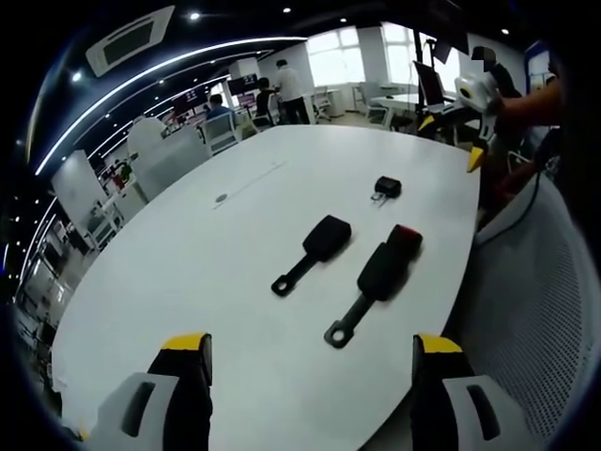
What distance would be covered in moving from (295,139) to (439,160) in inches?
23.77

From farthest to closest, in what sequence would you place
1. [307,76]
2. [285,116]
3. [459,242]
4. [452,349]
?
1. [307,76]
2. [285,116]
3. [459,242]
4. [452,349]

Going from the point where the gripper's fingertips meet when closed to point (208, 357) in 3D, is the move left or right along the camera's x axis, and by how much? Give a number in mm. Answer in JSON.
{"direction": "left", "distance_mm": 57}

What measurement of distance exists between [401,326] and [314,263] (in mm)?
163

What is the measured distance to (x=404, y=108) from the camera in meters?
1.604

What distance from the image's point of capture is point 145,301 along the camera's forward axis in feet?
1.062

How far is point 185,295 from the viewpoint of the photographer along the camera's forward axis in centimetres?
31.8

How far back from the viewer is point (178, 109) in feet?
9.186

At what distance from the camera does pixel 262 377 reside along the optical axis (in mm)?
204

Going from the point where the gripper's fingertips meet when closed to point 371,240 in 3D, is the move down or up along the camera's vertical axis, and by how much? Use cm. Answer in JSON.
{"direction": "up", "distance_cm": 5.7}

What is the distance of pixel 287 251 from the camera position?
1.132ft

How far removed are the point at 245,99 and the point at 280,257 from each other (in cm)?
435.2

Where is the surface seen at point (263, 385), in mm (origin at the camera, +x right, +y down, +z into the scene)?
(-58, 183, 195)

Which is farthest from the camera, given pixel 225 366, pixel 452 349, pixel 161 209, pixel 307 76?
pixel 307 76

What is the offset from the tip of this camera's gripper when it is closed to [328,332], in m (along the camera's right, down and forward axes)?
(0.020, 0.059, 0.116)

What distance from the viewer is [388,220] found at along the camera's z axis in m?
0.348

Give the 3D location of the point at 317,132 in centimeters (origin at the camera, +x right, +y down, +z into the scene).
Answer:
(3.8, -50.1, 83.6)

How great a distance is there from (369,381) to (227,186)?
63.1 cm

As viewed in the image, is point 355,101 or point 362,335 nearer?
point 362,335

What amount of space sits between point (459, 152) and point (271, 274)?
0.724 m

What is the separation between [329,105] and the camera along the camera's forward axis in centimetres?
402.8

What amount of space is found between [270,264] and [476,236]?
38.6 centimetres

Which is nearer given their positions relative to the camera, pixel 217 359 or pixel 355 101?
pixel 217 359

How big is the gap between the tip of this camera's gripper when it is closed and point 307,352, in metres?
0.133

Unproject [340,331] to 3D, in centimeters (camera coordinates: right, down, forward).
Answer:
(3.8, 11.5, 22.8)

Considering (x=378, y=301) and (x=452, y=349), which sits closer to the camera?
(x=452, y=349)

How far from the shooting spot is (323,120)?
3.968m
